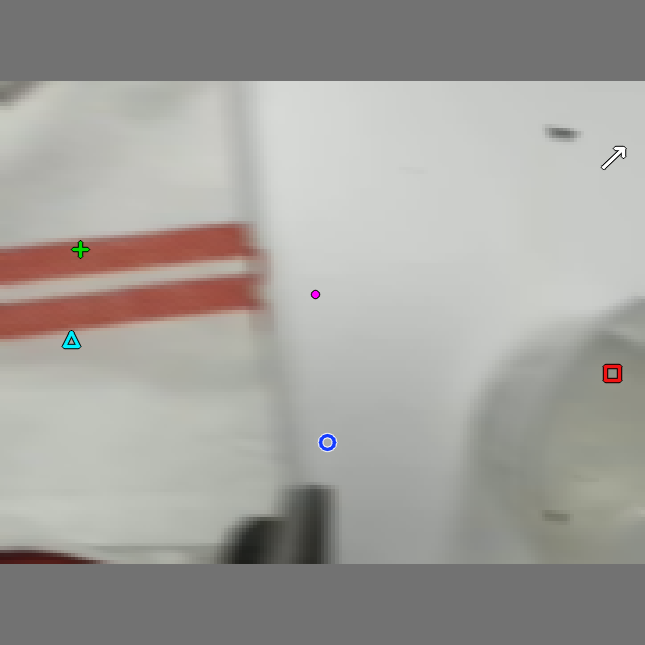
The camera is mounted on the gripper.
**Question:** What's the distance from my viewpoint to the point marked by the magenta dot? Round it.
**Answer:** 28 centimetres

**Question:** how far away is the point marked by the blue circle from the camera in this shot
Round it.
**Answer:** 28 centimetres

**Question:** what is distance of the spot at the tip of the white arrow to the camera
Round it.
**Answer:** 29 centimetres

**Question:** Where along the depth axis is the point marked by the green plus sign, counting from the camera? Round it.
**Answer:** 27 centimetres

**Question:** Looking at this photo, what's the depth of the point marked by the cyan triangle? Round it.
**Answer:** 27 centimetres

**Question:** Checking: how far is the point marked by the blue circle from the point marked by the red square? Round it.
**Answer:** 9 centimetres

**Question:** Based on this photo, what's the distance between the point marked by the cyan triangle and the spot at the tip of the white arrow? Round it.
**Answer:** 17 centimetres

